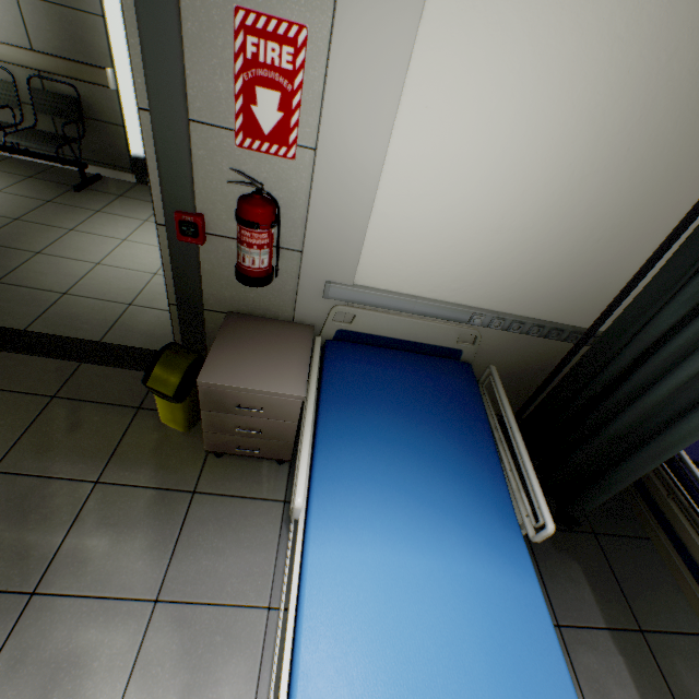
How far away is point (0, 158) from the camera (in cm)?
431

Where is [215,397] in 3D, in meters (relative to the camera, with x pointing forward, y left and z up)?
(1.71, 0.66, -0.23)

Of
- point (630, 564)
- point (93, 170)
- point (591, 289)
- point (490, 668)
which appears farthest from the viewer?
point (93, 170)

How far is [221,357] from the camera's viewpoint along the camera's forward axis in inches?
69.5

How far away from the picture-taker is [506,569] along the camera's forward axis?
55.9 inches

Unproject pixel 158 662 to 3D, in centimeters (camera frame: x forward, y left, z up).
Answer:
(142, 78, -127)

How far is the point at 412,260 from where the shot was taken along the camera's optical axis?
1863mm

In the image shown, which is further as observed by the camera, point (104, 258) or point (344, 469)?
point (104, 258)

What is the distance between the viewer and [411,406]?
1896mm

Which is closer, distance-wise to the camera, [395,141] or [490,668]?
[490,668]

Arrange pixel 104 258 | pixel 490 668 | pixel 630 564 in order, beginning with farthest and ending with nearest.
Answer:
1. pixel 104 258
2. pixel 630 564
3. pixel 490 668

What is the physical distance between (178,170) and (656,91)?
6.52 feet

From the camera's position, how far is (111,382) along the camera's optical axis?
2330mm

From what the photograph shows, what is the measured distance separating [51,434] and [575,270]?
3.07m

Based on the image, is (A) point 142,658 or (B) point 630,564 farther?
(B) point 630,564

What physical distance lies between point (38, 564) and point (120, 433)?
699 millimetres

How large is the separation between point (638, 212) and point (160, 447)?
9.31ft

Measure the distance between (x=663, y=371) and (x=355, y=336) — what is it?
61.0 inches

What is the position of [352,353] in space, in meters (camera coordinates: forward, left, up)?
(2.08, -0.02, -0.02)

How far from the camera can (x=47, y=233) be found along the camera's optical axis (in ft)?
11.1

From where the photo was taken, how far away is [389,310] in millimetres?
2082

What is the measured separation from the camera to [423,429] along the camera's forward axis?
5.95ft

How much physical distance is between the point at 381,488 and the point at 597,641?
1.48 meters
